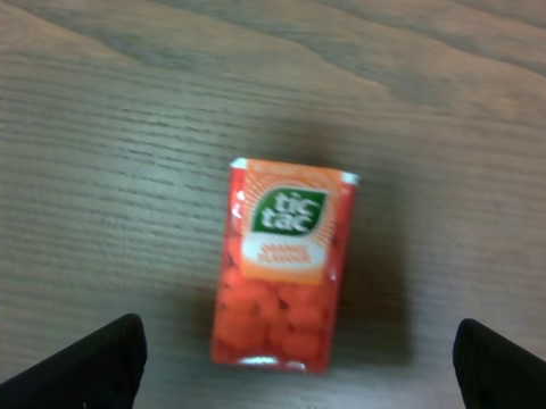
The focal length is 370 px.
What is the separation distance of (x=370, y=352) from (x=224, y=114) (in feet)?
0.314

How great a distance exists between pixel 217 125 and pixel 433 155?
0.243 feet

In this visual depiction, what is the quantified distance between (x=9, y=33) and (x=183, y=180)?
7.2cm

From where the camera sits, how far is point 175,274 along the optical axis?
12.5 cm

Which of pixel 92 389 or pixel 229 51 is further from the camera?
pixel 229 51

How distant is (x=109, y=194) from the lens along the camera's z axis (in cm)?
12.4

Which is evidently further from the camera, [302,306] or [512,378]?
[302,306]

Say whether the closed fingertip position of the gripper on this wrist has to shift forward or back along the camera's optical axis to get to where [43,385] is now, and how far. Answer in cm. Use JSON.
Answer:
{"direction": "back", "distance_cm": 2.8}

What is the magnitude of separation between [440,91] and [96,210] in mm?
122

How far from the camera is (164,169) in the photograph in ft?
0.406

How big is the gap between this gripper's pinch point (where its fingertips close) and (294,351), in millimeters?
19

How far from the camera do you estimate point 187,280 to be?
0.125 m

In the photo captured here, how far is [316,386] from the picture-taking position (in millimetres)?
127

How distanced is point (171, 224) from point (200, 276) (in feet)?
0.066

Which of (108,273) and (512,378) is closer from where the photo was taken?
(512,378)

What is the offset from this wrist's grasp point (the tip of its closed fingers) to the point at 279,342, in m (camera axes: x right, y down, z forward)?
(-0.003, 0.006, 0.016)

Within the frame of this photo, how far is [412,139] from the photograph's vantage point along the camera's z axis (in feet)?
0.406

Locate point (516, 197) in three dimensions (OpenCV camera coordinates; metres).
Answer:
(0.086, -0.003, 0.125)

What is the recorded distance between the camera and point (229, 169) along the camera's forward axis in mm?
124

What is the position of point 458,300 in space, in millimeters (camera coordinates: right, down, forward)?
(66, 34, 126)

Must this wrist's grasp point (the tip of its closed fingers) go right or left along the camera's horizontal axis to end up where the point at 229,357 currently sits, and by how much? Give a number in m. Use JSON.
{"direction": "left", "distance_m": 0.019}

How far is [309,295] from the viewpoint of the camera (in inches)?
4.36

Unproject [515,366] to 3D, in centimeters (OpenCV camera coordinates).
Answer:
(4.7, 3.1, 6.8)

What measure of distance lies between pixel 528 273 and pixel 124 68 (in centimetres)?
15.5

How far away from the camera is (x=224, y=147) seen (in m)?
0.123
